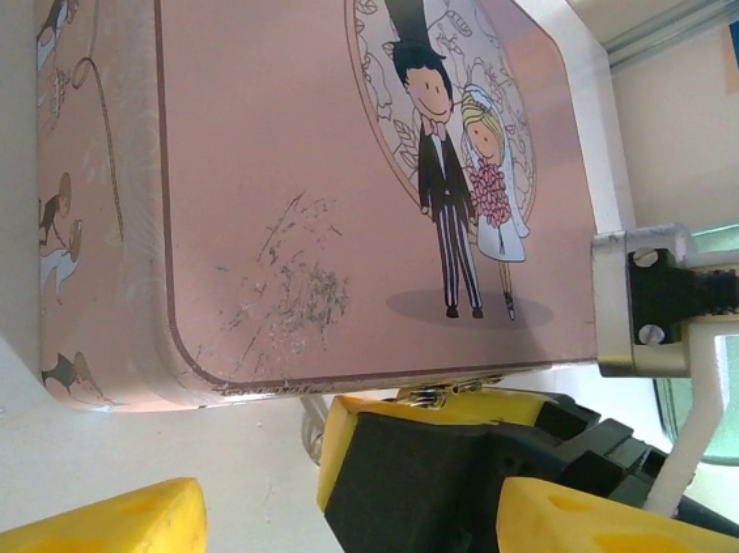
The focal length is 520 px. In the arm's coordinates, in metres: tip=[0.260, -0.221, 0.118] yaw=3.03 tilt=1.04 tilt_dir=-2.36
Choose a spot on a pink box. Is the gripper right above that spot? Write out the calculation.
Pink box: at (264, 170)
Going straight down, the gripper lands at: (115, 490)
Offset right in the picture ≈ -0.009 m (measured in the arm's xy plane; from this camera angle, the point appears right of the landing spot)
Offset up in the picture ≈ 0.072 m
Picture right, in the arm's axes = (cos(yaw), sin(yaw)) = (cos(3.03), sin(3.03)) = (-0.994, 0.111)
Picture up, in the arm's axes = (-sin(yaw), cos(yaw)) = (-0.111, -0.994)
Move = offset right * picture right + offset up * picture up = -0.009 * (-0.994, 0.111) + 0.072 * (-0.111, -0.994) = (0.001, -0.073) m
New position = tip + move = (0.260, -0.221) + (0.001, -0.073) = (0.261, -0.294) m
Length of the move = sqrt(0.001^2 + (-0.073)^2) = 0.073 m
Lined up (within 0.02 m)? 0.073 >= 0.02, so no
